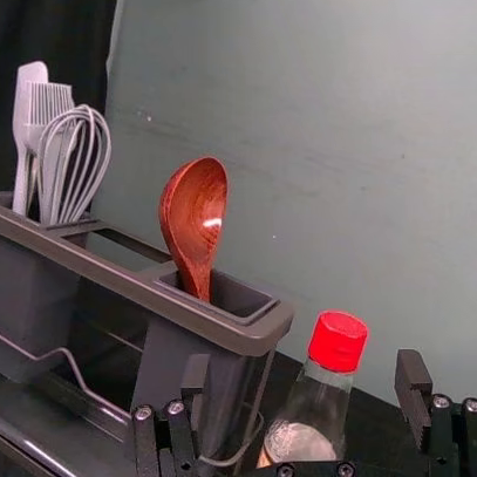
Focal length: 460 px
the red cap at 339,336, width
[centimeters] 2.7 centimeters
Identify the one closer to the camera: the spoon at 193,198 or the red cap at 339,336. the red cap
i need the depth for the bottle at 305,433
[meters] 0.255 meters
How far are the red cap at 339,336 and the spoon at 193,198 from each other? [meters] 0.121 meters
